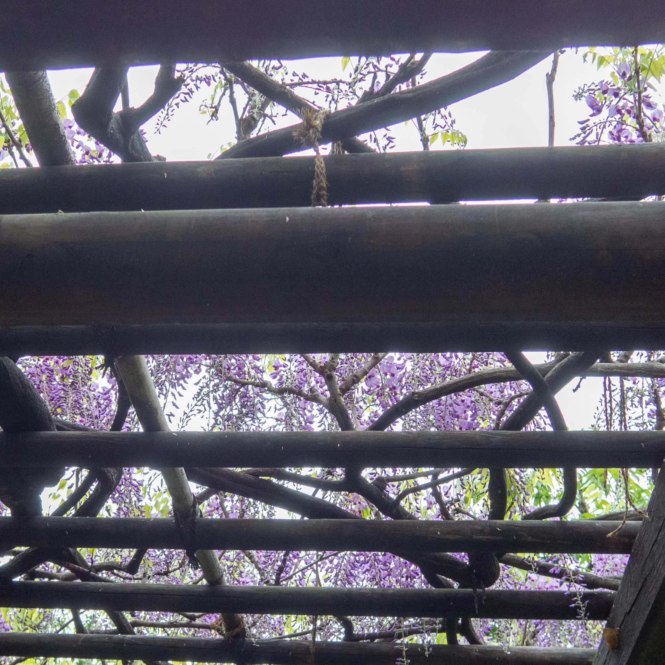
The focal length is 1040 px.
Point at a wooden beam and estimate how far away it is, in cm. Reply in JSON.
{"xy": [209, 450], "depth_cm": 253.8}
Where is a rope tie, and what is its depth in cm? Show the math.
Pixel: (311, 140)
Opposite edges: (309, 108), (321, 207)
Size in the image = √((321 - 309)² + (207 - 108)²) = 100 px
Real size ≈ 18.4 cm
Depth = focal length × real size / size in the image = 1040 × 18.4 / 100 = 191.4 cm
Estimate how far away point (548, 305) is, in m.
1.656
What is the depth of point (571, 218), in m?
1.657
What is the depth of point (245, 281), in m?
1.683
